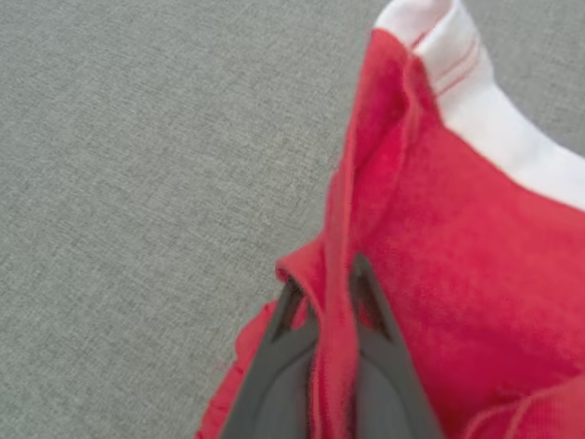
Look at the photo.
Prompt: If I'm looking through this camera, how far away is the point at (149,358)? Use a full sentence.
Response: The range from the camera to the point at (149,358) is 6 in.

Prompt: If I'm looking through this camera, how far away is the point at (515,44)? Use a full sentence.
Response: The range from the camera to the point at (515,44) is 8 in.

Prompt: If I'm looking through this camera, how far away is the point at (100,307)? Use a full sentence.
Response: The range from the camera to the point at (100,307) is 7 in.

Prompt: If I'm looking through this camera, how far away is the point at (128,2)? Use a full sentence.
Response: The range from the camera to the point at (128,2) is 10 in.

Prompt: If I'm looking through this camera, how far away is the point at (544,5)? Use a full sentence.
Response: The range from the camera to the point at (544,5) is 8 in.

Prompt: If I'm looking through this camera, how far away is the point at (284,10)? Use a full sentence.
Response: The range from the camera to the point at (284,10) is 9 in.

